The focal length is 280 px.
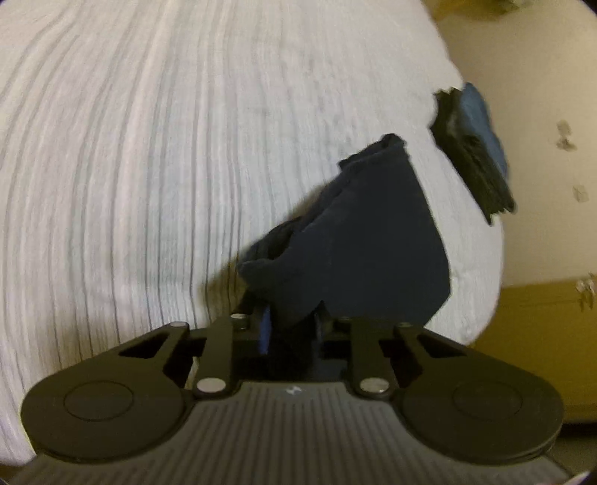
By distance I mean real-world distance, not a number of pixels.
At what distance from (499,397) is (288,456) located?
0.054m

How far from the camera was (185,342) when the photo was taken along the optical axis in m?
0.085

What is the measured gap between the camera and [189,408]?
0.054 metres

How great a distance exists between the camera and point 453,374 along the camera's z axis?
61 millimetres

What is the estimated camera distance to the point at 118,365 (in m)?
0.062

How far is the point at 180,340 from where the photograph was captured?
0.270ft

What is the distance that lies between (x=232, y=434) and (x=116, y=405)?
0.030 metres

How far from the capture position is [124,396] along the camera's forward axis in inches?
2.01

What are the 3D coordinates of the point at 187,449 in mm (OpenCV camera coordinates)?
(-21, 41, 41)

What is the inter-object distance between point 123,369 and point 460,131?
2.059 ft

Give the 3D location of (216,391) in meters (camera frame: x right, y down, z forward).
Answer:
(-0.020, 0.037, 0.060)

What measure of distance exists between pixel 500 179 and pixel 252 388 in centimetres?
68.7

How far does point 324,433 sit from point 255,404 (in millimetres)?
18

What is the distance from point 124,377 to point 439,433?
7.9 cm

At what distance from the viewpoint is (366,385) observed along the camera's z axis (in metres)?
0.062

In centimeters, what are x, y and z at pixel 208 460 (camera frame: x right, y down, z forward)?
(-1.7, 4.2, 3.9)

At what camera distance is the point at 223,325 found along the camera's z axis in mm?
97

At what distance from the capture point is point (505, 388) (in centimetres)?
5.0
